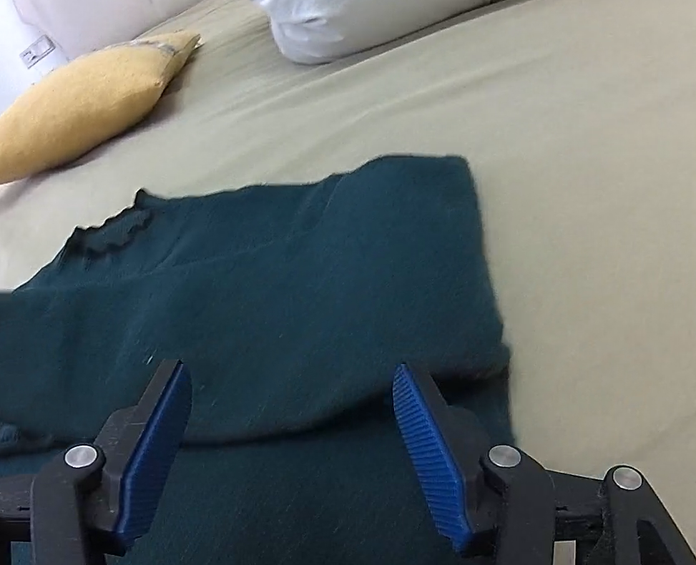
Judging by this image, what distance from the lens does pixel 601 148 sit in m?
0.249

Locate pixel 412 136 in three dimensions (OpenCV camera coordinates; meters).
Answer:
(0.050, -0.109, 0.320)

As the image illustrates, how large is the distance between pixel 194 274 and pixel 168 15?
1.843 m

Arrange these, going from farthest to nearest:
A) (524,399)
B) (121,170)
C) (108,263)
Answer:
1. (121,170)
2. (108,263)
3. (524,399)

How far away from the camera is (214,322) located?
0.820ft

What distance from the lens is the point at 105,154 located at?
0.538m

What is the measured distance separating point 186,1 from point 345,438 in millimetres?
1962

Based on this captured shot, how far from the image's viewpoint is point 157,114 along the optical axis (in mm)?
579

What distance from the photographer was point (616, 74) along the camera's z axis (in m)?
0.291

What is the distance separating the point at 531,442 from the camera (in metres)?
0.161

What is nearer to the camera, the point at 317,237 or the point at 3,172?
the point at 317,237

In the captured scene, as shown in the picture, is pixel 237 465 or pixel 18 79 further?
pixel 18 79

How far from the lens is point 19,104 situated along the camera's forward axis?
0.579m

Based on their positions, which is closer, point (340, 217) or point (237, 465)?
point (237, 465)

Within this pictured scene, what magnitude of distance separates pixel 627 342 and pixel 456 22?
17.60 inches

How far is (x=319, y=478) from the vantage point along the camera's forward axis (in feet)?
0.580

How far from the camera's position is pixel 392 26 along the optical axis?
0.464m

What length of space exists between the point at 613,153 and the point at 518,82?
119 mm

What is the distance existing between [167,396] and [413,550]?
0.374ft

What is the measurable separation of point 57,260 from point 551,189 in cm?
42.9

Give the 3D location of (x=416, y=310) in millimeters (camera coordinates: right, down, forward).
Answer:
(33, 14, 210)

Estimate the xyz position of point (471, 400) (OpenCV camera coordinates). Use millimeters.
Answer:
(53, 50, 179)

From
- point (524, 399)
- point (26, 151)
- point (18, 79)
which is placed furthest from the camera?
point (18, 79)
